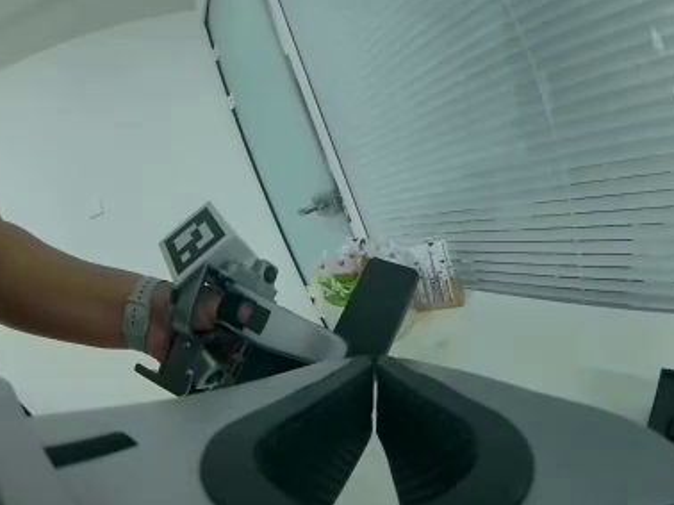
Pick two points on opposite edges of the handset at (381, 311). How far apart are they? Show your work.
Actual span: about 4.5 cm
Edges: (349, 296), (402, 322)
Apparent span = sqrt((402 - 349)^2 + (322 - 296)^2) = 59 px
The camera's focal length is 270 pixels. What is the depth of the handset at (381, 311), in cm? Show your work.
Depth = focal length * actual span / apparent span = 270 * 4.5 / 59 = 20.6 cm
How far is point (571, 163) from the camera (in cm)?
32.5
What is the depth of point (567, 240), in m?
0.367
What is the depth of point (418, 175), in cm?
55.8
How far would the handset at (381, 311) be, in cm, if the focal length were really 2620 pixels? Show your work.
Depth = focal length * actual span / apparent span = 2620 * 4.5 / 59 = 199.8 cm
